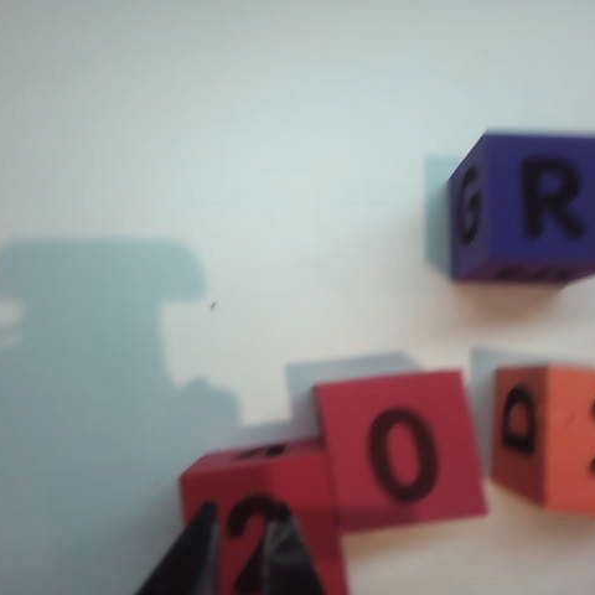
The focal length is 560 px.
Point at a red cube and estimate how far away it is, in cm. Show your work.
Position in the image: (402, 446)
Edge pixels: (389, 376), (411, 522)
Size in the image = sqrt((411 - 389)^2 + (522 - 376)^2) = 148 px
True size: about 4.8 cm
Depth = focal length * true size / size in the image = 560 * 4.8 / 148 = 18.2 cm
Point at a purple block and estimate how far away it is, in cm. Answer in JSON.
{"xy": [536, 198], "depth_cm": 20.4}
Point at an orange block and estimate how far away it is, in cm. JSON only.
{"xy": [591, 440], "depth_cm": 19.1}
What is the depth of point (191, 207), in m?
0.253
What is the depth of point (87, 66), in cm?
26.3
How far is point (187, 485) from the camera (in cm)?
18.7
